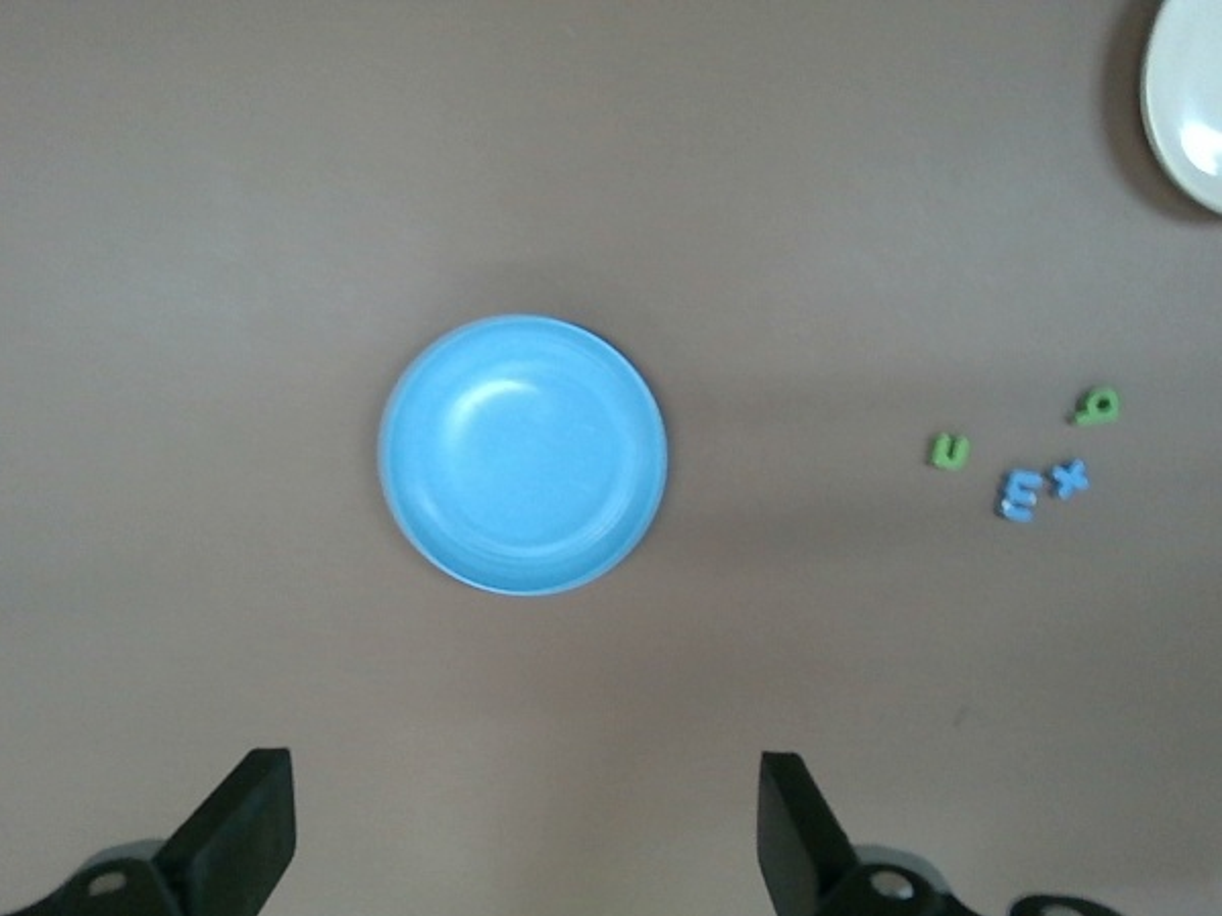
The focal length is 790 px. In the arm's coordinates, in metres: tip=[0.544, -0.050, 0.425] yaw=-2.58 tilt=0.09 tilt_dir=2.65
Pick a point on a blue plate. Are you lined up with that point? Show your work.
Blue plate: at (521, 437)
Where the gripper would land: (536, 487)
Offset right in the picture ~ -0.009 m
Offset up in the picture ~ 0.038 m
Picture right, in the arm's axes = (cos(yaw), sin(yaw)) = (cos(-2.58), sin(-2.58)) = (-0.846, -0.533)
Picture up, in the arm's axes = (-sin(yaw), cos(yaw)) = (0.533, -0.846)
Move = offset right * picture right + offset up * picture up = -0.009 * (-0.846, -0.533) + 0.038 * (0.533, -0.846) = (0.028, -0.027) m
New position = tip + move = (0.544, -0.050) + (0.028, -0.027) = (0.572, -0.077) m
Distance to move = sqrt(0.028**2 + (-0.027)**2) = 0.039 m
Lined up (within 0.02 m)? 0.039 >= 0.02, so no
